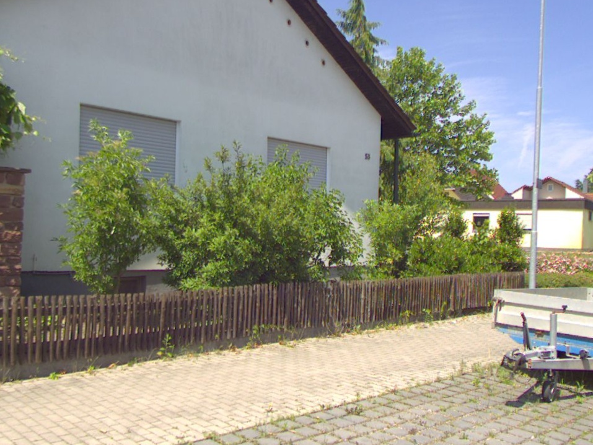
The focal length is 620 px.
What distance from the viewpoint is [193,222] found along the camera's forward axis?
27.8 feet

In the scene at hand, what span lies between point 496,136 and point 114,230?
27611mm

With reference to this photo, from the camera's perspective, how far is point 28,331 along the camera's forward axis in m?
6.61

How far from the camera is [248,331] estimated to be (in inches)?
302

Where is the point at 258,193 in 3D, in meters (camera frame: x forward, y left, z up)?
(8.01, 0.51, 0.36)

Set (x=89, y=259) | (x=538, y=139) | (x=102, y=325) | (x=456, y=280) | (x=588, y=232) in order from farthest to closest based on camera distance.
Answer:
(x=588, y=232), (x=538, y=139), (x=456, y=280), (x=89, y=259), (x=102, y=325)

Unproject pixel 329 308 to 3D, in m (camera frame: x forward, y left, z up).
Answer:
(8.78, -0.45, -1.17)

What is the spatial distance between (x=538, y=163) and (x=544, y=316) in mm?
7845

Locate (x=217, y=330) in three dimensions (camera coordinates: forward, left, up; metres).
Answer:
(7.29, 0.96, -1.24)

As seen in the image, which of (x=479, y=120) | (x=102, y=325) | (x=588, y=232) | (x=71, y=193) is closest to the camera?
(x=102, y=325)

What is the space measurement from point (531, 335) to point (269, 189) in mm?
3876

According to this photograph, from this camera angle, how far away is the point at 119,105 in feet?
31.3

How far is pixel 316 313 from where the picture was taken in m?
8.58

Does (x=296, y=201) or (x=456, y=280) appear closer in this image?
(x=296, y=201)

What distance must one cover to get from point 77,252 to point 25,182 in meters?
1.55

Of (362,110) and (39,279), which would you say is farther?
(362,110)

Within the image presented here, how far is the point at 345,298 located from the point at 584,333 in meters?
3.34

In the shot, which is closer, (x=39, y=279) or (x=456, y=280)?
(x=39, y=279)

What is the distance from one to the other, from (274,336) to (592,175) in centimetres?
584

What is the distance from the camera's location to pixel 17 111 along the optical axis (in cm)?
762

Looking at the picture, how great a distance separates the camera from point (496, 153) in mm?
31522

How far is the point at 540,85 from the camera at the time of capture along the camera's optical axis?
14.0 metres

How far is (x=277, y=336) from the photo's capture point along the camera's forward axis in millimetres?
8050
